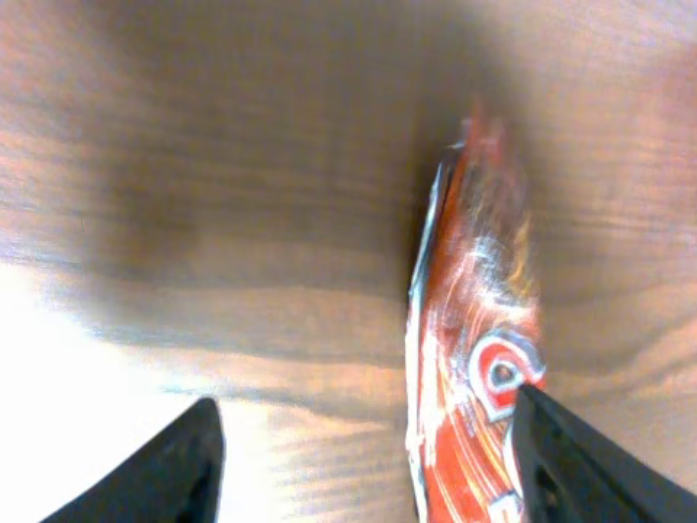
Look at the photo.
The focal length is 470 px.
Operator: Estimate, in the real 3D scene, the distance from the point at x=325, y=119 to the point at x=568, y=34.
Robot: Approximately 12.8 cm.
Operator: what is distance of the point at x=414, y=494 to the camera
Robot: Approximately 18.8 cm.
Operator: From this vantage point, how far off is the point at x=514, y=141?
Robot: Approximately 20.0 cm.
Operator: The point at x=568, y=34 is it farther from camera than the point at x=98, y=38?
Robot: Yes.
Operator: Next: the point at x=247, y=103 or the point at x=689, y=164, which is closer to the camera?
Robot: The point at x=247, y=103.
Operator: From where this photo was taken, how far away is the point at x=325, y=119?
Robot: Approximately 16.5 cm.
